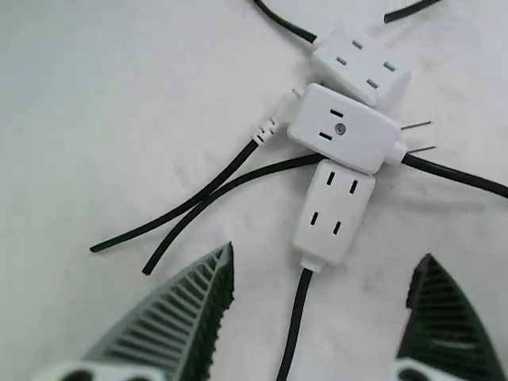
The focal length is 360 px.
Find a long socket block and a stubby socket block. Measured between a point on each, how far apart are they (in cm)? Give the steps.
Long socket block: at (333, 209), depth ~ 17.6 cm
Stubby socket block: at (362, 67), depth ~ 18.3 cm
Offset in the image plane ~ 7.4 cm
Depth offset = 18.3 - 17.6 = 0.7 cm
Distance = sqrt(offset in the image plane**2 + depth offset**2) = sqrt(7.4**2 + 0.7**2) = 7.4 cm
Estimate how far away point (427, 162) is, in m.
0.175
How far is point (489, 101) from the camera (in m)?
0.185
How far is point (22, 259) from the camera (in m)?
0.240
